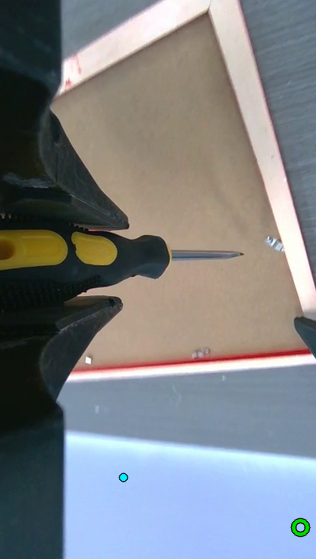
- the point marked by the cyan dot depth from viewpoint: 62 cm.
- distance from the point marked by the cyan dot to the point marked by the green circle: 30 cm.
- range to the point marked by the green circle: 48 cm.
